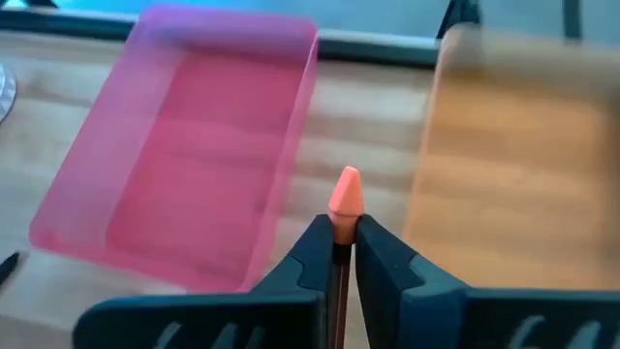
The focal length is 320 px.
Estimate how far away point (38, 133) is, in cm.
37.0
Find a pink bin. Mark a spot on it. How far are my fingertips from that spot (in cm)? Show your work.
Where the fingertips would meet: pixel (347, 228), depth ≈ 10.9 cm
Pink bin: pixel (160, 207), depth ≈ 32.1 cm
Ahead = object depth − fingertip depth = 32.1 − 10.9 = 21.2 cm
Right of the fingertips ≈ -17.1 cm
Down from the fingertips ≈ 1.5 cm
Straight-line distance = √(ahead² + right² + down²) = √(21.2² + (-17.1)² + 1.5²) = 27.3 cm
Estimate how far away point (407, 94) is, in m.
0.340
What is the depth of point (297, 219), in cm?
30.4
